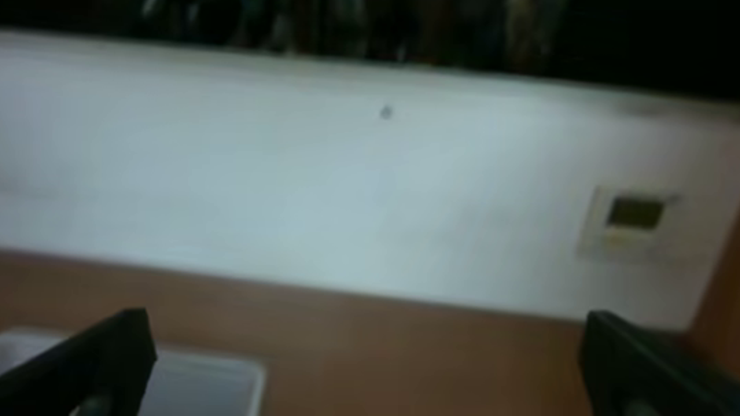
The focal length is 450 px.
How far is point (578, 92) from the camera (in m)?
0.65
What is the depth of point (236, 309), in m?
0.72
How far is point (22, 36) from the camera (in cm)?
68.9
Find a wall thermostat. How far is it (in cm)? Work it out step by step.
Position in the image: (629, 218)
Edges: (586, 219), (665, 228)
Apparent size = √((665 − 586)² + (228 − 219)²) = 80 px
Actual size ≈ 12.5 cm
Distance = focal length × actual size / apparent size = 450 × 12.5 / 80 = 70.3 cm
